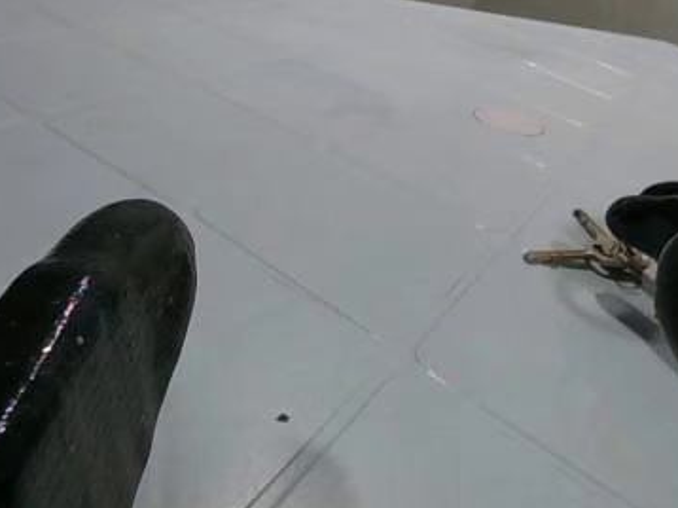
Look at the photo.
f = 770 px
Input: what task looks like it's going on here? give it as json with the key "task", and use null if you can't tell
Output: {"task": null}
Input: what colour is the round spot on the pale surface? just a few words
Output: pale pink
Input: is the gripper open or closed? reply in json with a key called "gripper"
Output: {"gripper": "open"}
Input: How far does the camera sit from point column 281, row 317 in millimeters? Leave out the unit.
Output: 274
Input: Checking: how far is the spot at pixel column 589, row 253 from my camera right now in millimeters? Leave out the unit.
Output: 354
